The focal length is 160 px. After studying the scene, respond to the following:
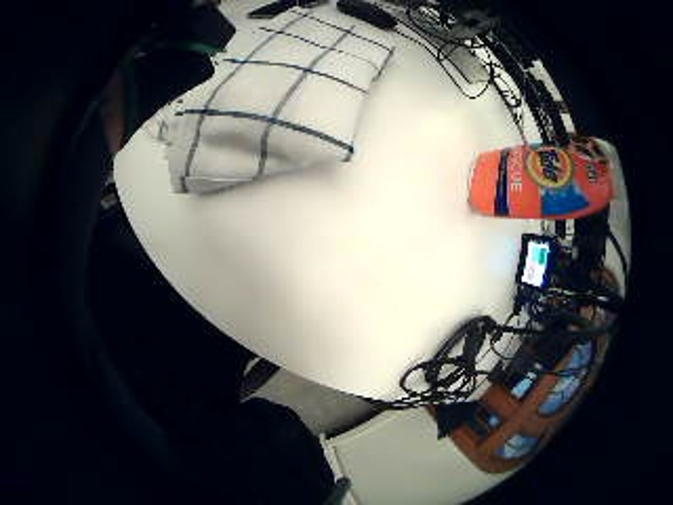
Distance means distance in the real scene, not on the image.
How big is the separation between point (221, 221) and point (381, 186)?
0.142m

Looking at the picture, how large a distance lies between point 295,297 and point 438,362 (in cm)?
24.5

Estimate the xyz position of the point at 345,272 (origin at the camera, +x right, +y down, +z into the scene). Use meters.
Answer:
(0.003, 0.027, 0.144)

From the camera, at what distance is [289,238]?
0.418 feet

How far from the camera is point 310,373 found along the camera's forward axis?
15.0 cm

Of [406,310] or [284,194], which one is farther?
[406,310]

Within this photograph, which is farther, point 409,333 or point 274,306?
point 409,333

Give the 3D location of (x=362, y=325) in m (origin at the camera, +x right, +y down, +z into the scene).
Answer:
(0.022, 0.086, 0.158)

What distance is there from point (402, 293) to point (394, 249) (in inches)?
2.05

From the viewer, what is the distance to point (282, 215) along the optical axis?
0.407 ft

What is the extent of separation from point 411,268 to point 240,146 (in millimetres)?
187

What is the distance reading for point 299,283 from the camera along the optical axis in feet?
0.438

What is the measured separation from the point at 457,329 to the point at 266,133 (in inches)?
13.71

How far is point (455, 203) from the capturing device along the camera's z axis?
0.174 metres

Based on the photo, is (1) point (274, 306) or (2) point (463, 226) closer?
(1) point (274, 306)

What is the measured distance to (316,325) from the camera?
143mm

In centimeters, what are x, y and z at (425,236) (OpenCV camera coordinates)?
(9.1, -0.6, 16.5)

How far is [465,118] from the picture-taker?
17.0 centimetres

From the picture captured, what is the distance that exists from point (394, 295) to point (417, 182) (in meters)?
0.122

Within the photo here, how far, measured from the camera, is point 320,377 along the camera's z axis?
15.5 cm

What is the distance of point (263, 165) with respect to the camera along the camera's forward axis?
10.0cm
